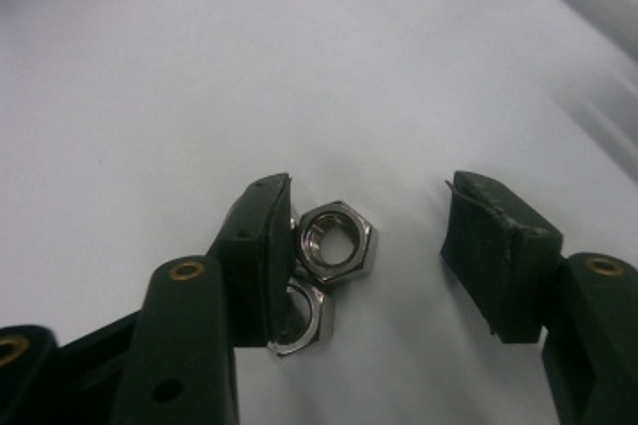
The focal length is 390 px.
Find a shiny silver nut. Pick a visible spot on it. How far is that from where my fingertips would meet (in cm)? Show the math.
Where the fingertips would meet: pixel (373, 234), depth ≈ 11.2 cm
Shiny silver nut: pixel (334, 216), depth ≈ 10.5 cm
Forward = object depth - fingertip depth = 10.5 - 11.2 = -0.7 cm
Right of the fingertips ≈ -1.1 cm
Down from the fingertips ≈ -0.5 cm
Distance = √(forward² + right² + down²) = √((-0.7)² + (-1.1)² + (-0.5)²) = 1.4 cm
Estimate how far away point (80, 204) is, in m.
0.140
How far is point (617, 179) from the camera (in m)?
0.098
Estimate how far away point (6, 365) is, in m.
0.053
